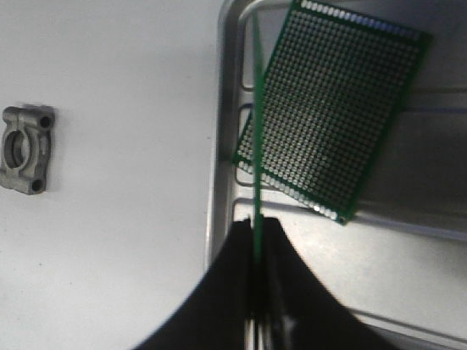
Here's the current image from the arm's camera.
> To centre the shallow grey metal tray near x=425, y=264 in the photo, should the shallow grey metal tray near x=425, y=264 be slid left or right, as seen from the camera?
left
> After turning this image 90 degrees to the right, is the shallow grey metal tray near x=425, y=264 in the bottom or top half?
bottom
